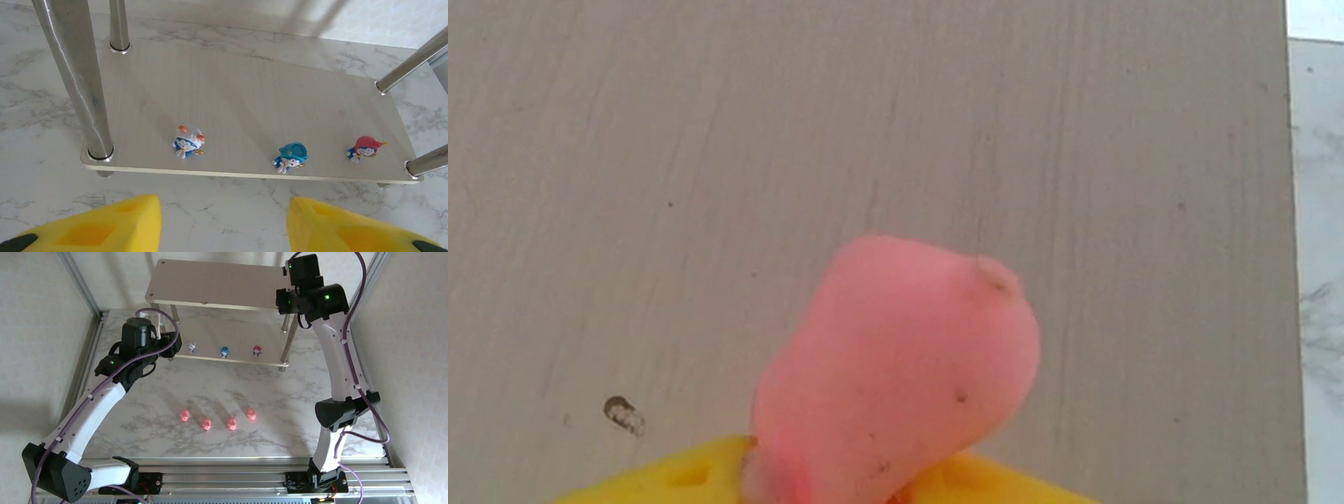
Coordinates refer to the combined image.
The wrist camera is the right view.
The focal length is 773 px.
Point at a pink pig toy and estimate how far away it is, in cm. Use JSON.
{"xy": [901, 372], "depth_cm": 8.3}
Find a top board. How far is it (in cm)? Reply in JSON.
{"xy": [685, 1], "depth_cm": 13.7}
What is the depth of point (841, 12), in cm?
13.7
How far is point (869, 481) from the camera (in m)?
0.08
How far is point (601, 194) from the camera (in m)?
0.12
